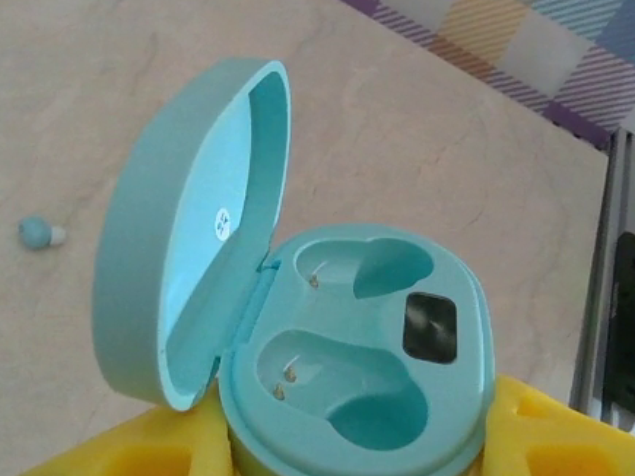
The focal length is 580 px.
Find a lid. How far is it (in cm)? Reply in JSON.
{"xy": [194, 237], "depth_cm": 9.1}
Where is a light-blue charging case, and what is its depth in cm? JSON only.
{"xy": [362, 375], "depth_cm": 8.4}
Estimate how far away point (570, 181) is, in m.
0.608
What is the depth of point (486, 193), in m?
0.545
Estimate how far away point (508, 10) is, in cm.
70.7
